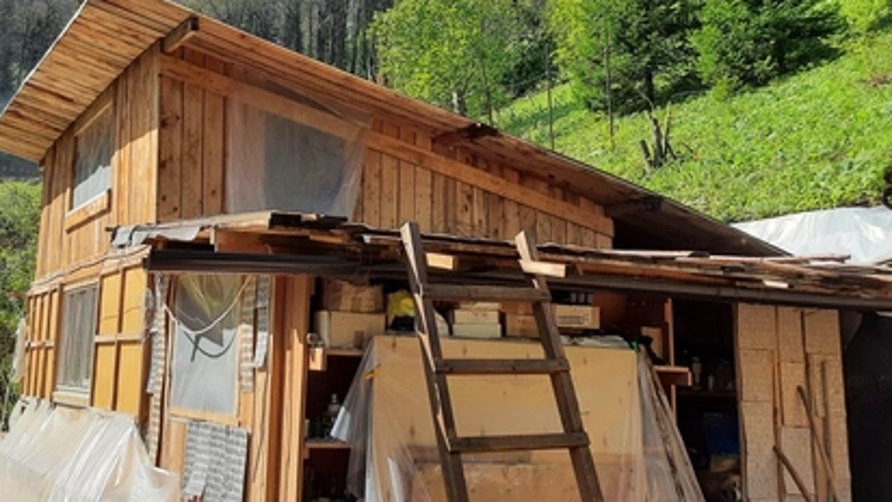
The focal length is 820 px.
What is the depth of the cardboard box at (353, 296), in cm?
522.3
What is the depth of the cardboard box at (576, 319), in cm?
587.5
